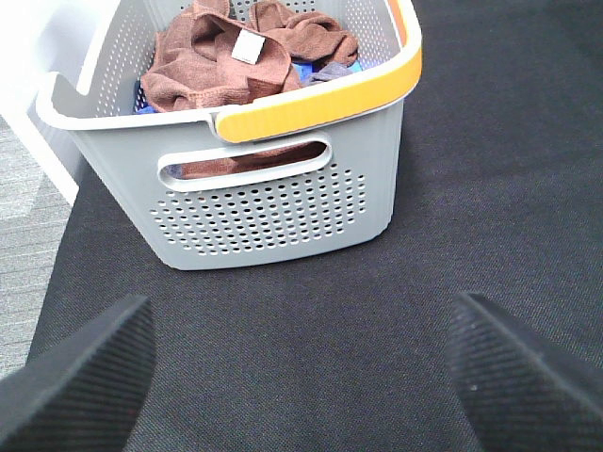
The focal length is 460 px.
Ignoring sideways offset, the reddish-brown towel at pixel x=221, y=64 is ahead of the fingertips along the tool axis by 16.0 in.
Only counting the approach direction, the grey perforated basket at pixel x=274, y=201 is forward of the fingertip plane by 9.4 in.
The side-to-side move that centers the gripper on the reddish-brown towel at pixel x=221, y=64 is 3.0 in left.
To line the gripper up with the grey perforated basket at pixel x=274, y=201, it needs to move 0.6 in left.
